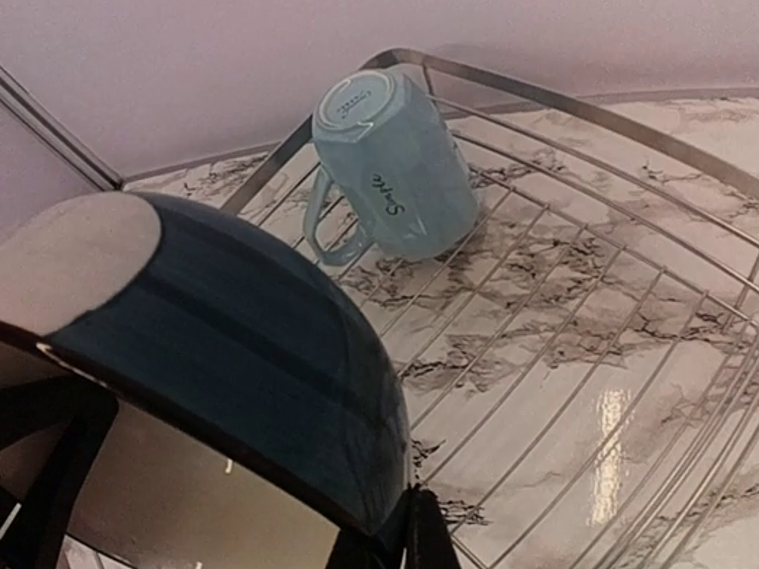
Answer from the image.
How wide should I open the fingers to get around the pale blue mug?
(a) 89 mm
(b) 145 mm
a
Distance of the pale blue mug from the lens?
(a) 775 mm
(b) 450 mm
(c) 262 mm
c
